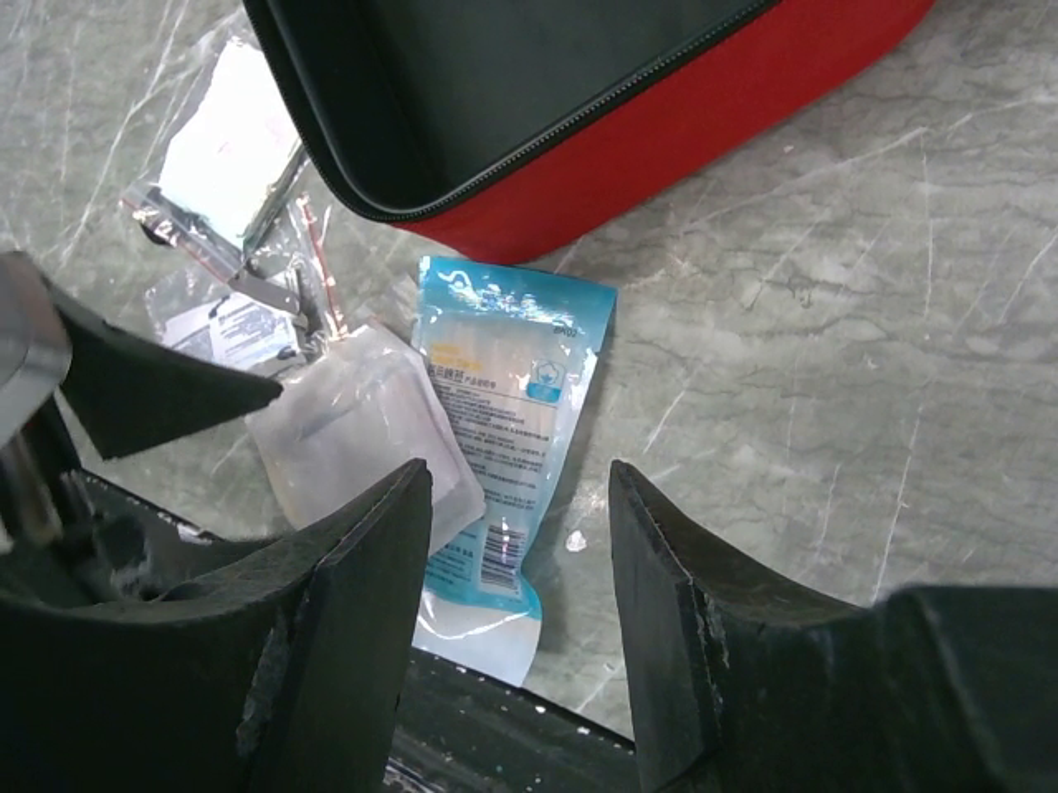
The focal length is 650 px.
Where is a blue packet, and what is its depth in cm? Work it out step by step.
Pixel: (508, 337)
Edges: (433, 651), (521, 269)
Span in pixels = √((521 - 433)² + (651 - 269)²) = 392 px
Actual span ≈ 17.5 cm
Depth = focal length × actual span / span in pixels = 650 × 17.5 / 392 = 29.0 cm
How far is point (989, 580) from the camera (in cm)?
22.7
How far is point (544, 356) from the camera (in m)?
0.28
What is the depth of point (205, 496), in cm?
36.1
